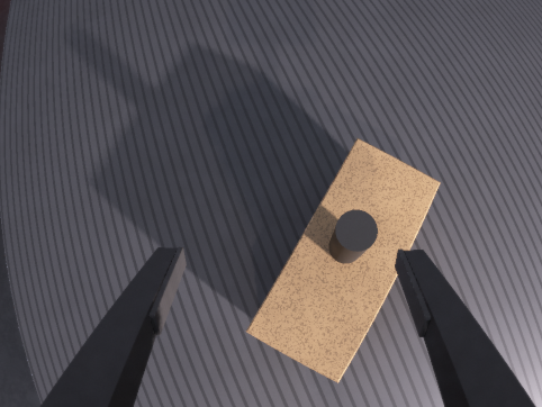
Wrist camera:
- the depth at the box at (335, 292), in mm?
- Its depth is about 186 millimeters.
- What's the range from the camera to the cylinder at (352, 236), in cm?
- The cylinder at (352, 236) sits about 15.0 centimeters away.
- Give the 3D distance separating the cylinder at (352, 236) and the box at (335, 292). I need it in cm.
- Approximately 4.8 centimeters.
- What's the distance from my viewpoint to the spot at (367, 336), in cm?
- Depth: 24.3 centimeters.
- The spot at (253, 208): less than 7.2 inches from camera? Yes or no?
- no
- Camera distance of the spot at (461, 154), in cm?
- It's 27.4 centimeters away.
